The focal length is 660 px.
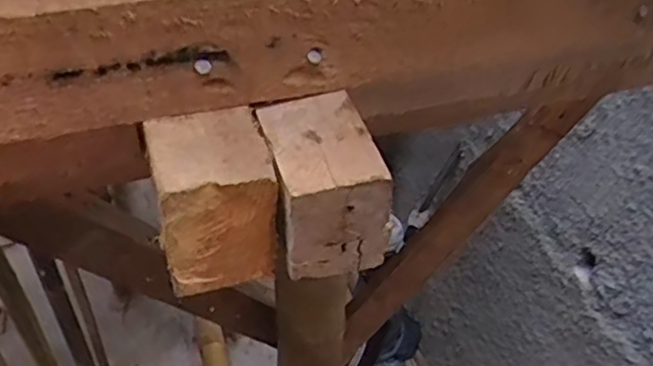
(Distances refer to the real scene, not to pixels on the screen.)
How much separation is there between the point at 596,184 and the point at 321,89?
214.1 cm

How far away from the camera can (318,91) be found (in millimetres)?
319

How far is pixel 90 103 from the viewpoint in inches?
11.03

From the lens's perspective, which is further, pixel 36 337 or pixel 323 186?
pixel 36 337

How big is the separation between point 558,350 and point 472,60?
2.467 meters

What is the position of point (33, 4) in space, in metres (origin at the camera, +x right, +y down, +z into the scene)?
(-0.111, -0.068, 0.252)

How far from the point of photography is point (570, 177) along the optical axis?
7.905ft

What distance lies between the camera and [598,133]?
7.536 ft

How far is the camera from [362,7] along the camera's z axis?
0.292 meters

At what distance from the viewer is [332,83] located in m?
0.320

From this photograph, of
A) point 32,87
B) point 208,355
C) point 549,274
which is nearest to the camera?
point 32,87

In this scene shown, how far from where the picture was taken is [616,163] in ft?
7.165

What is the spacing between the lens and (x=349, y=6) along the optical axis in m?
0.291

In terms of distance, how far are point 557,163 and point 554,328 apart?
0.679 meters

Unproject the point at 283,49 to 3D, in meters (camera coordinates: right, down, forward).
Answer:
(-0.019, -0.060, 0.296)

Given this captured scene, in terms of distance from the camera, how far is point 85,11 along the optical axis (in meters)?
0.254

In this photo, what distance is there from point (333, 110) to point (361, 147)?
0.102 feet

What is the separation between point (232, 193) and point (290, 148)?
3.6cm

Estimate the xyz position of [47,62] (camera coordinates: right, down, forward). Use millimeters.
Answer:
(-110, -48, 262)

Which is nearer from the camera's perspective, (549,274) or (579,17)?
(579,17)

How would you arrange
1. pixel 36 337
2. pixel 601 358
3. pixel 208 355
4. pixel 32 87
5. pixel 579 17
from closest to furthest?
pixel 32 87, pixel 579 17, pixel 208 355, pixel 36 337, pixel 601 358

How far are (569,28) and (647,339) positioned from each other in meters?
2.145

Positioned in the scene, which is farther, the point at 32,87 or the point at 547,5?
the point at 547,5
